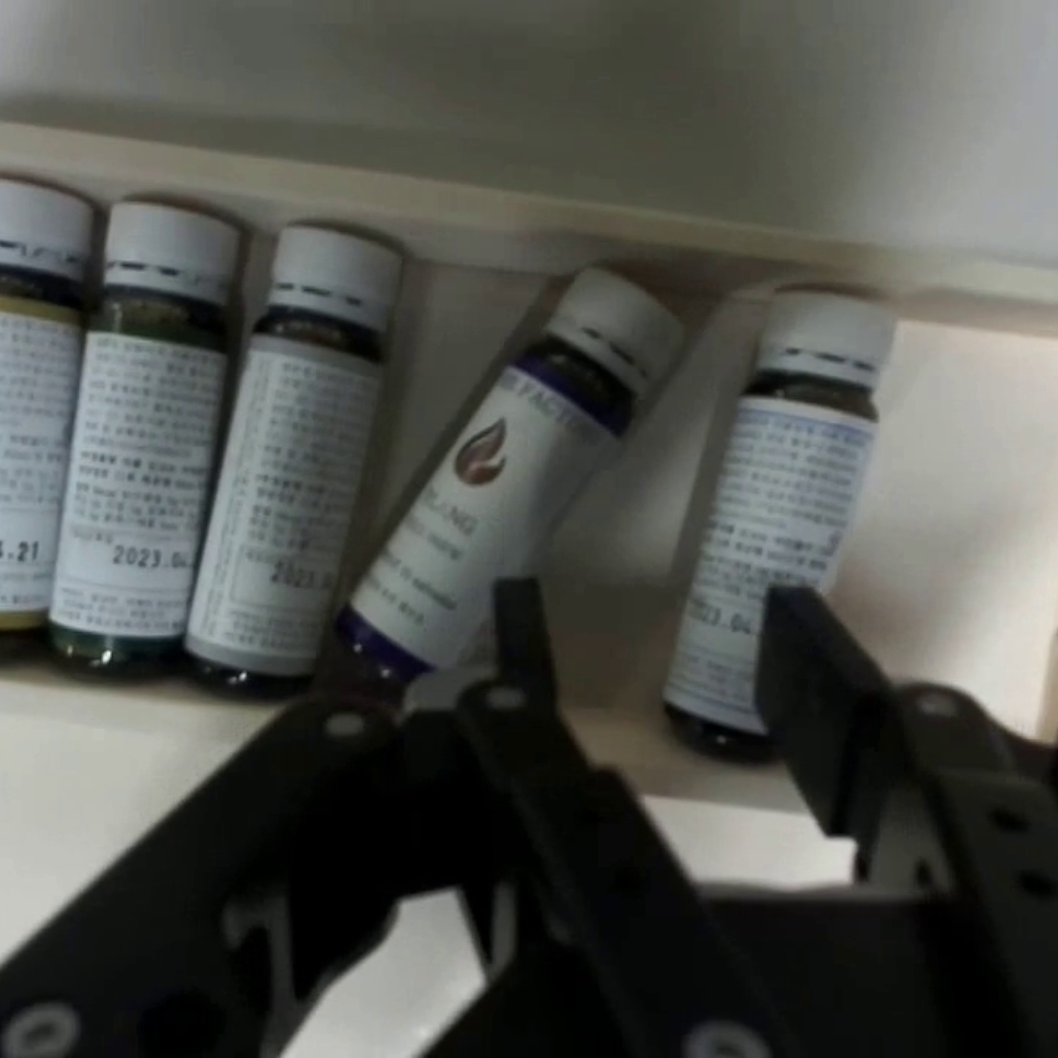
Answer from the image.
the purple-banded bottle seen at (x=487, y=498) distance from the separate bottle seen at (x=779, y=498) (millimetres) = 48
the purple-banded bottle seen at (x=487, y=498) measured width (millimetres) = 23
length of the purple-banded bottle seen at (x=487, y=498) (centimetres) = 7.8
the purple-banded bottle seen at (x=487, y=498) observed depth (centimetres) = 17.8
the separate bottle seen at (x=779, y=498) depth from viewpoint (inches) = 7.0
